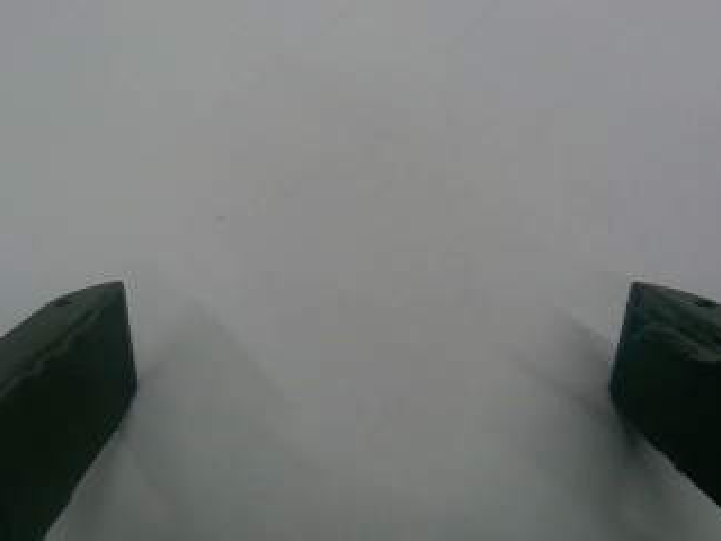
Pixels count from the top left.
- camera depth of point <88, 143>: 119 millimeters.
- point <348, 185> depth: 116 millimeters.
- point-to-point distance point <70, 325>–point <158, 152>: 66 millimeters.
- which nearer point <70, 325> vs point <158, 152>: Point <70, 325>.
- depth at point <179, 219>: 110 millimeters.
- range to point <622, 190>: 119 millimeters.
